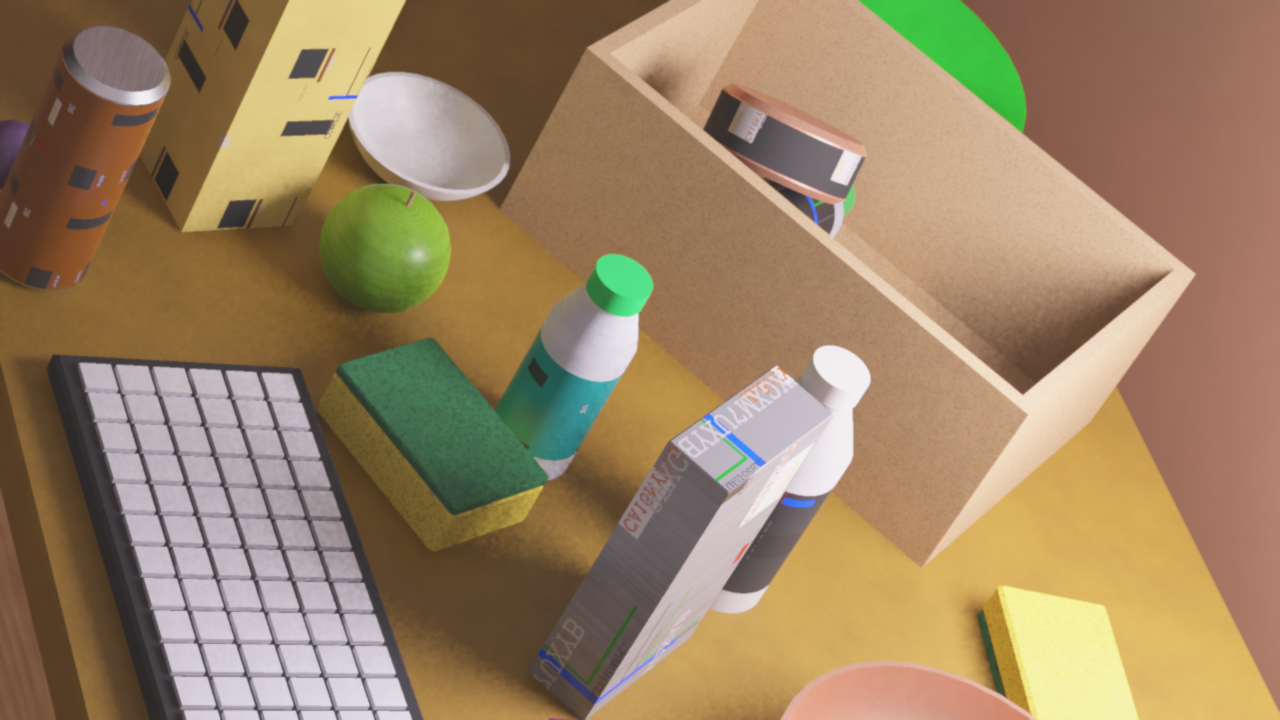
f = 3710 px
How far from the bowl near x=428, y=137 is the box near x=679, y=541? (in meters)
0.41
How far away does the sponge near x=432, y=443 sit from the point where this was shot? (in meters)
1.80
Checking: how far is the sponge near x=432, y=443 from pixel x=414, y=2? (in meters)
0.39
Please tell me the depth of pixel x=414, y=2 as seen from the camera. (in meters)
2.11
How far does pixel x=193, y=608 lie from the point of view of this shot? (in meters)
1.68
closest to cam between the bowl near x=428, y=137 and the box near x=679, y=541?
box
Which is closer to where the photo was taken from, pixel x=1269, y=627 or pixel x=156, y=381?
pixel x=156, y=381
